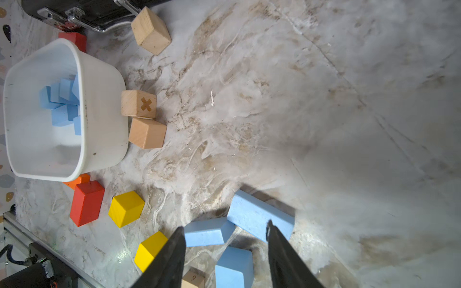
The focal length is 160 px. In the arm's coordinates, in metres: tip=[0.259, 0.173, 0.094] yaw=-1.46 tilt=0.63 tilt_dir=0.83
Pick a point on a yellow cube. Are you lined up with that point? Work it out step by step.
Yellow cube: at (127, 205)
Going straight down, the gripper lands at: (260, 196)
Offset right in the picture ≈ -0.175 m
Offset up in the picture ≈ -0.031 m
Picture right, in the arm's axes = (cos(yaw), sin(yaw)) = (cos(-1.46), sin(-1.46)) = (0.111, -0.994)
Picture up, in the arm's axes = (-sin(yaw), cos(yaw)) = (0.994, 0.111)
Move = offset right × picture right + offset up × picture up = -0.175 × (0.111, -0.994) + (-0.031) × (0.994, 0.111) = (-0.050, 0.171) m
New position = tip + move = (0.259, 0.173) + (-0.050, 0.171) = (0.209, 0.344) m
Distance to move = √((-0.050)² + 0.171²) = 0.178 m
Lined up (within 0.02 m)? 0.178 ≥ 0.02, so no
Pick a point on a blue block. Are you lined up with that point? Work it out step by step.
Blue block: at (250, 213)
Going straight down, the gripper lands at: (260, 196)
Offset right in the picture ≈ -0.007 m
Offset up in the picture ≈ -0.013 m
Picture right, in the arm's axes = (cos(yaw), sin(yaw)) = (cos(-1.46), sin(-1.46)) = (0.111, -0.994)
Picture up, in the arm's axes = (-sin(yaw), cos(yaw)) = (0.994, 0.111)
Move = offset right × picture right + offset up × picture up = -0.007 × (0.111, -0.994) + (-0.013) × (0.994, 0.111) = (-0.014, 0.006) m
New position = tip + move = (0.259, 0.173) + (-0.014, 0.006) = (0.245, 0.179) m
Distance to move = √((-0.014)² + 0.006²) = 0.015 m
Lined up (within 0.02 m)? 0.015 < 0.02, so yes
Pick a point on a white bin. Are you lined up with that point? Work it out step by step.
White bin: at (48, 154)
Going straight down, the gripper lands at: (260, 196)
Offset right in the picture ≈ -0.416 m
Offset up in the picture ≈ 0.024 m
Picture right, in the arm's axes = (cos(yaw), sin(yaw)) = (cos(-1.46), sin(-1.46)) = (0.111, -0.994)
Picture up, in the arm's axes = (-sin(yaw), cos(yaw)) = (0.994, 0.111)
Move = offset right × picture right + offset up × picture up = -0.416 × (0.111, -0.994) + 0.024 × (0.994, 0.111) = (-0.022, 0.416) m
New position = tip + move = (0.259, 0.173) + (-0.022, 0.416) = (0.237, 0.589) m
Distance to move = √((-0.022)² + 0.416²) = 0.417 m
Lined up (within 0.02 m)? 0.417 ≥ 0.02, so no
